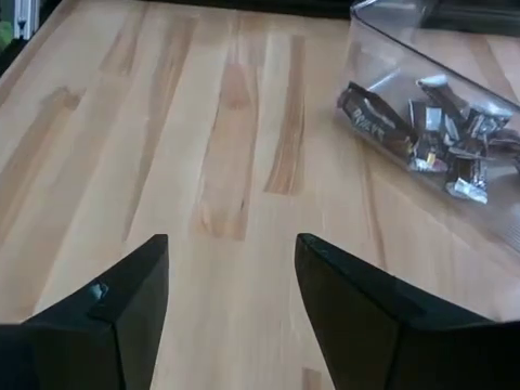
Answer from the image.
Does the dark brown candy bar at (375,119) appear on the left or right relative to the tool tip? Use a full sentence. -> With respect to the fingers, the dark brown candy bar at (375,119) is located on the right.
